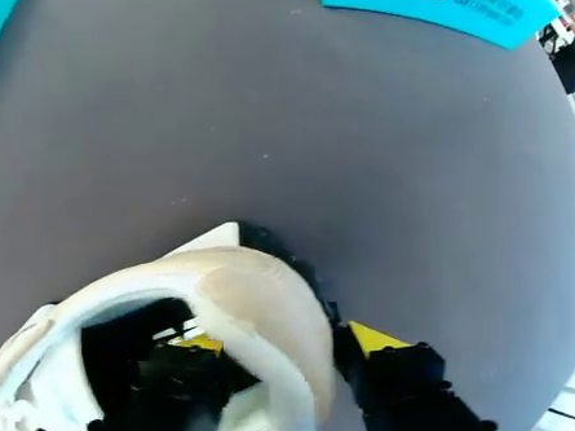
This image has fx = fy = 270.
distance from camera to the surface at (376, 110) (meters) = 0.20
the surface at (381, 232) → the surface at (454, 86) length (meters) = 0.19
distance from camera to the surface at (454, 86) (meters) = 0.23
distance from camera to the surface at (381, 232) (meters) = 0.19
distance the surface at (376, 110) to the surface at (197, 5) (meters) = 0.19
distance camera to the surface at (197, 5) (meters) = 0.18
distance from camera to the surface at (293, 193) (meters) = 0.18
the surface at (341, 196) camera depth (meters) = 0.18
